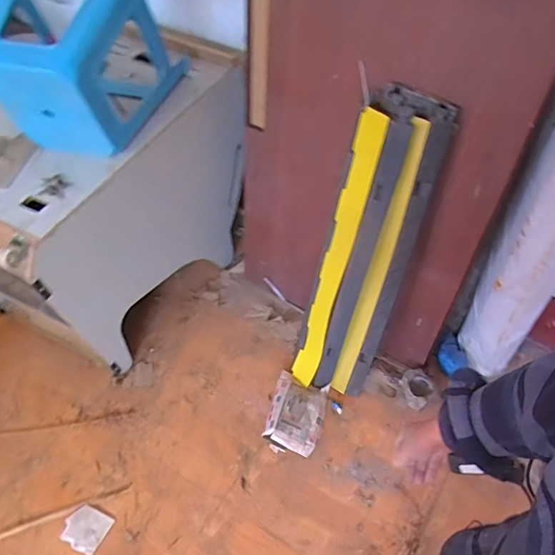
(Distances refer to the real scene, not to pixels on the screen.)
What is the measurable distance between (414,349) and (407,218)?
20.21 inches

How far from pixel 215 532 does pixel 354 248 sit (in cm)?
94.1

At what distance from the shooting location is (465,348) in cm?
161.3

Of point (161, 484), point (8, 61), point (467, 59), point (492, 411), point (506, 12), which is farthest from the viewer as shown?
point (161, 484)

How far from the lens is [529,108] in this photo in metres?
1.05

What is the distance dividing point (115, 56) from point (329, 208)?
0.84m

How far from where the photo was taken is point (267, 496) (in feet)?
4.39

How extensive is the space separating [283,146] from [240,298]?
24.32 inches

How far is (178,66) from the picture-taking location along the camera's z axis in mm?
1621

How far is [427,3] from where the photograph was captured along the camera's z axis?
1.07 meters

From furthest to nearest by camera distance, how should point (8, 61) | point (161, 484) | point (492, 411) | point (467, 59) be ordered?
point (161, 484)
point (8, 61)
point (467, 59)
point (492, 411)

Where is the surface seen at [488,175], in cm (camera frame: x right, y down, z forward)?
(62.1, -29.7, 128.4)

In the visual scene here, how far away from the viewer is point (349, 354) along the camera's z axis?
4.946ft

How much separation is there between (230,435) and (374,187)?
92.3cm

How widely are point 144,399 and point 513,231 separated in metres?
1.35

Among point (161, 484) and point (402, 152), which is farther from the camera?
point (161, 484)

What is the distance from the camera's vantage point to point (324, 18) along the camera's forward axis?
125.4 cm

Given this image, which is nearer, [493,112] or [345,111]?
[493,112]

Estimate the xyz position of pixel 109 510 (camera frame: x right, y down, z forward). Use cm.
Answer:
(-49.9, 70.5, 133.0)

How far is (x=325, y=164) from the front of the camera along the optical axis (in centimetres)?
159.2

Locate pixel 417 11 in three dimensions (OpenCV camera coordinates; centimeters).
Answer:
(33.6, -61.6, 109.9)

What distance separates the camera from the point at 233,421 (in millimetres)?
1513

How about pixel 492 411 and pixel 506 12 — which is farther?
pixel 506 12
